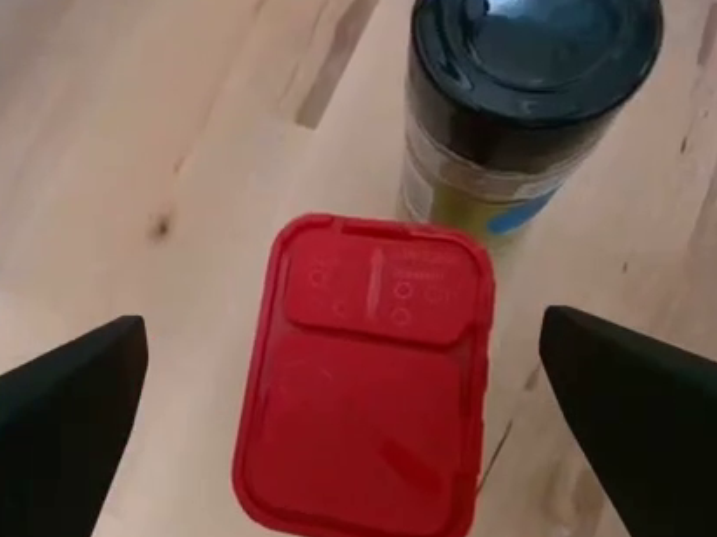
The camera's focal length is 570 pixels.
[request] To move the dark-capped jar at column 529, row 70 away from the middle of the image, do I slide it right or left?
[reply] right
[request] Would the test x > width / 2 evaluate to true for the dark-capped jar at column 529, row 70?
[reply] yes
